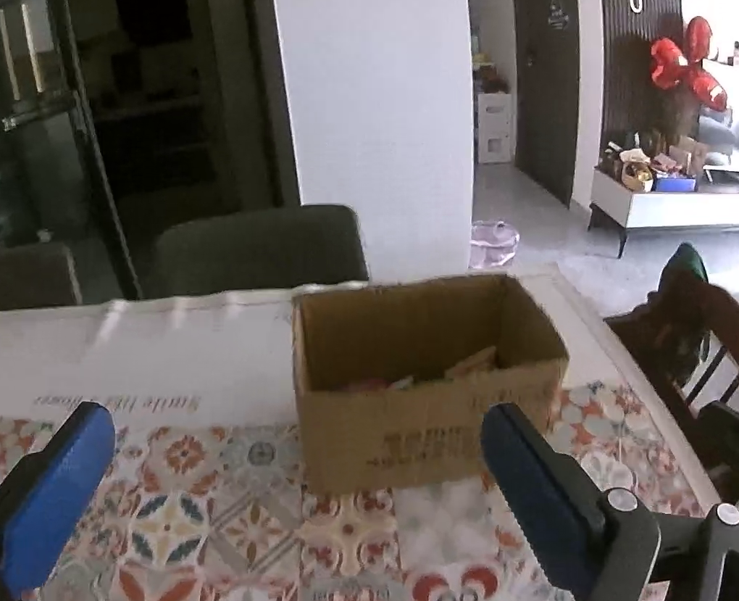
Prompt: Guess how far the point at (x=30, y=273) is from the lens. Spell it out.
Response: six hundred ninety-five millimetres

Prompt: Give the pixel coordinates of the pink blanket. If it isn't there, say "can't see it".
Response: can't see it

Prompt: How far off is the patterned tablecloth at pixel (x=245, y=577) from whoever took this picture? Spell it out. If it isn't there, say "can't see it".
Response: three hundred thirty-six millimetres

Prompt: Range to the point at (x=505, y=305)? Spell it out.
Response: four hundred seventy-seven millimetres

